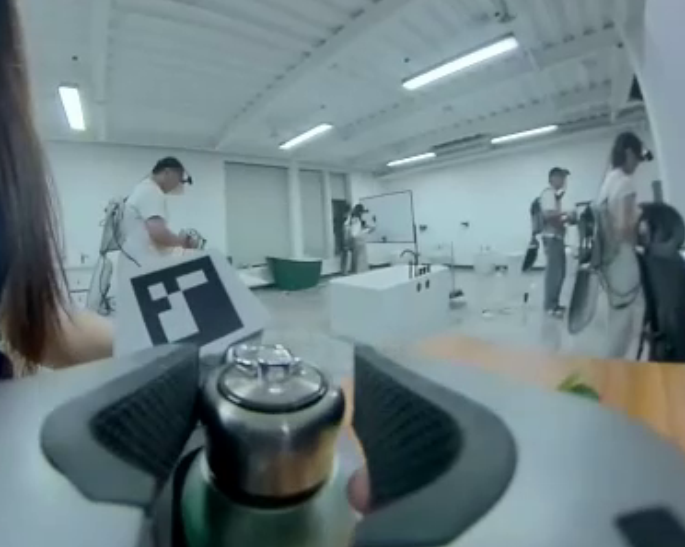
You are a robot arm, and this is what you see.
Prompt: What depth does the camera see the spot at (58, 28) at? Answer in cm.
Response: approximately 86.5 centimetres

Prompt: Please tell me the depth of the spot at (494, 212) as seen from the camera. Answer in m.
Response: approximately 4.805 metres

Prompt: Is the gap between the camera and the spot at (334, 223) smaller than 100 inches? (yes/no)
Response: no

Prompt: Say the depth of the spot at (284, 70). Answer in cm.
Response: approximately 238.0 centimetres

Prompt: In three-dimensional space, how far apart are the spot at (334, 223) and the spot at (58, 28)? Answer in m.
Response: approximately 4.657 metres

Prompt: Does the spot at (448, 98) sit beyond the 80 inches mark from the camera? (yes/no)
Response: yes

